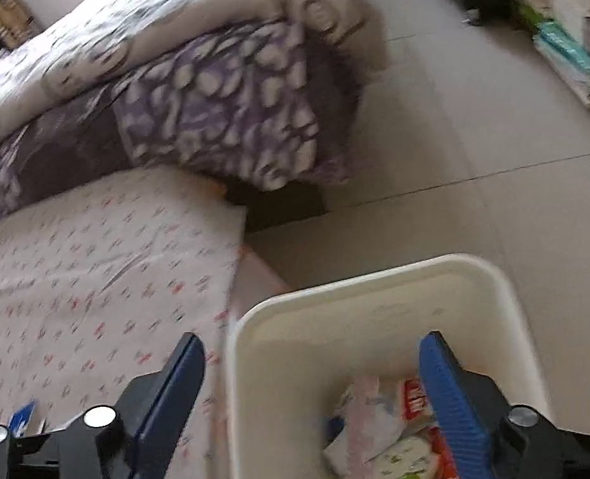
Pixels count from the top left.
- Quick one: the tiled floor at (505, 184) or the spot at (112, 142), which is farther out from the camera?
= tiled floor at (505, 184)
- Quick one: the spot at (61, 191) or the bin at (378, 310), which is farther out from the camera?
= spot at (61, 191)
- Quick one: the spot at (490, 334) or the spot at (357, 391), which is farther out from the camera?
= spot at (357, 391)
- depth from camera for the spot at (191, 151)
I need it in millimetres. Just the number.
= 523
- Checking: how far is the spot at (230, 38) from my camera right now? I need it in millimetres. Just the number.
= 468
